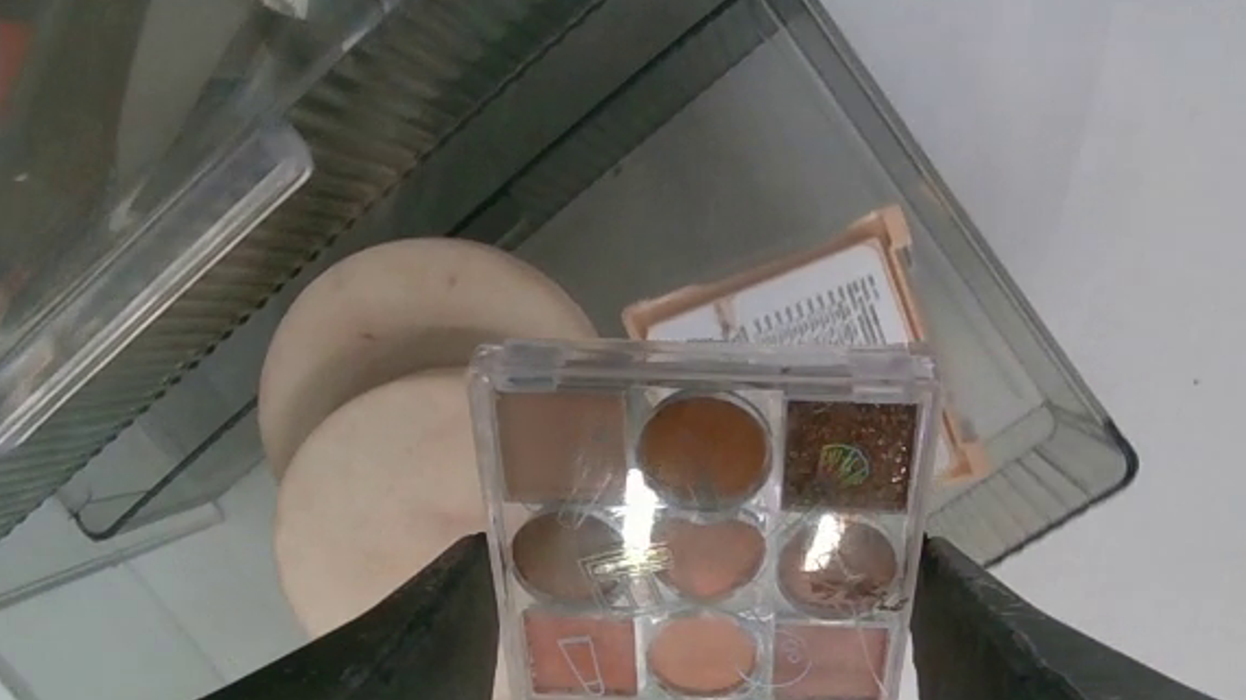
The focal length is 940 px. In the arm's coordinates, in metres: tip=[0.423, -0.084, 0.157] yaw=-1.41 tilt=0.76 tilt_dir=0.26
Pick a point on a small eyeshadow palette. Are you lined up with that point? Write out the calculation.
Small eyeshadow palette: pixel (703, 469)
Where the gripper would land, going straight down: (708, 557)
Offset right in the picture ≈ 0.002 m
Offset up in the picture ≈ 0.017 m
Picture right, in the arm's axes = (cos(yaw), sin(yaw)) = (cos(-1.41), sin(-1.41)) = (0.160, -0.987)
Picture up, in the arm's axes = (-sin(yaw), cos(yaw)) = (0.987, 0.160)
Move = offset right × picture right + offset up × picture up = 0.002 × (0.160, -0.987) + 0.017 × (0.987, 0.160) = (0.017, 0.001) m
Goal = tip + move = (0.423, -0.084) + (0.017, 0.001) = (0.440, -0.083) m
Length of the move = √(0.017² + 0.001²) = 0.017 m
Lined up (within 0.02 m)? 0.017 < 0.02, so yes
